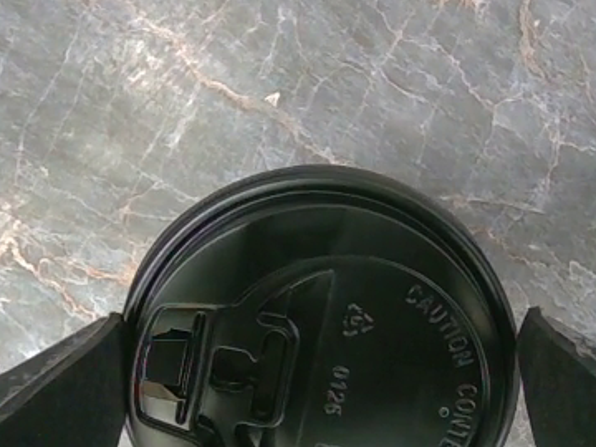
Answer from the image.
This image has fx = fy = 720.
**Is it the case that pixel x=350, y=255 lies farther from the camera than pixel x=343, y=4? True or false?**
False

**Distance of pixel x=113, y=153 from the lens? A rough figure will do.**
Around 25 cm

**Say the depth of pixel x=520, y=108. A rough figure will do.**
Around 24 cm

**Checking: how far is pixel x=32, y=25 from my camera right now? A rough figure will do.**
Around 24 cm

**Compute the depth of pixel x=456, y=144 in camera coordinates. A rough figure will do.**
Around 24 cm

